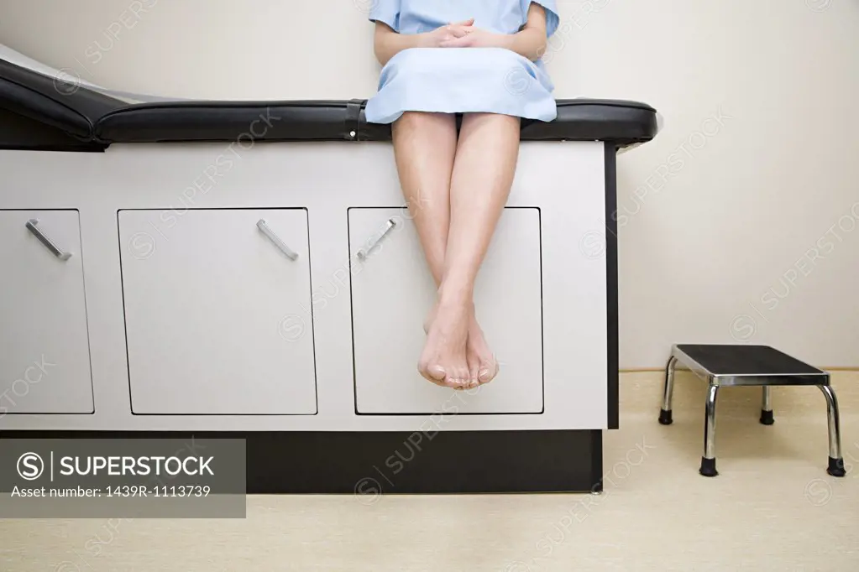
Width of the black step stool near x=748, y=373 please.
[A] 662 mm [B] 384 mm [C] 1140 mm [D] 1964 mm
[B] 384 mm

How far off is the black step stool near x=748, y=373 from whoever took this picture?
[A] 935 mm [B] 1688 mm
[B] 1688 mm

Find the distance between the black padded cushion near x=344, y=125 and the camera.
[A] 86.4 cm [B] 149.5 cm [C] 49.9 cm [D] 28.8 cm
[B] 149.5 cm

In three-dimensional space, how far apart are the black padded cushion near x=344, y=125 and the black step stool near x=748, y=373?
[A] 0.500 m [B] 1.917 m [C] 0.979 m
[C] 0.979 m

